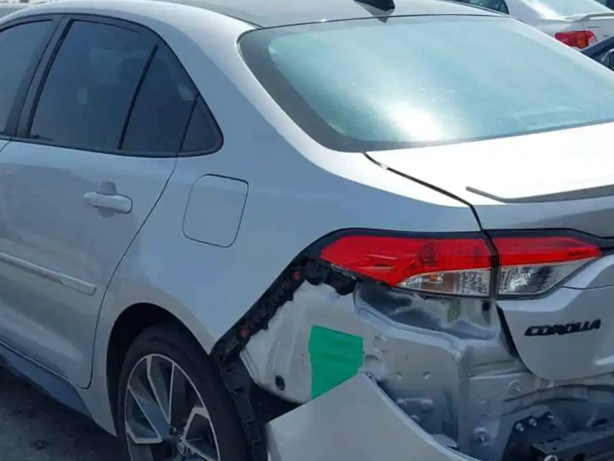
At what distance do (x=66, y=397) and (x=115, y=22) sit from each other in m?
1.36

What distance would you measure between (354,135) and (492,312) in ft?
2.30

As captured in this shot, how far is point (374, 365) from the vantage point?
8.18ft

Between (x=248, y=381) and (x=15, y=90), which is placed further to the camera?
(x=15, y=90)

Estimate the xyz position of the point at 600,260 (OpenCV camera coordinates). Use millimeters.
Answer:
(688, 70, 2481)

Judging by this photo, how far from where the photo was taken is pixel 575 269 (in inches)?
96.5

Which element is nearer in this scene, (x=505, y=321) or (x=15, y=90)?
(x=505, y=321)

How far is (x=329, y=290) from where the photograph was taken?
260 centimetres

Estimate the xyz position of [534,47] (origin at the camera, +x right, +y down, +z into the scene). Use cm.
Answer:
(80, -64, 375)

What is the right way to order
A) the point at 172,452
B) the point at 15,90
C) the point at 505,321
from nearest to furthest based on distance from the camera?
the point at 505,321 < the point at 172,452 < the point at 15,90

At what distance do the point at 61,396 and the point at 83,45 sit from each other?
129 centimetres

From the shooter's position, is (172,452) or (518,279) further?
(172,452)

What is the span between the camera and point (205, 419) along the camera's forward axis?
123 inches

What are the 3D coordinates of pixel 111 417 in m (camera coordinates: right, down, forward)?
(-0.66, 0.63, 3.59)

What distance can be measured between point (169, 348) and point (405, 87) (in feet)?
3.39

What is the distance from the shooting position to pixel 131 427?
136 inches

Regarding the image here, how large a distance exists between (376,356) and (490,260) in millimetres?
351

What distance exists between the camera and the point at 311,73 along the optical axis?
3165 mm

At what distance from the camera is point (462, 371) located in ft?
7.93

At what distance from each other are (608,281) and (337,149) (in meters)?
0.78

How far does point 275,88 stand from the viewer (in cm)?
309

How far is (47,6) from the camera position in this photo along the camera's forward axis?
430 cm

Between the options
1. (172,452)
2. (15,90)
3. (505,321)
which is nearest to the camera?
(505,321)
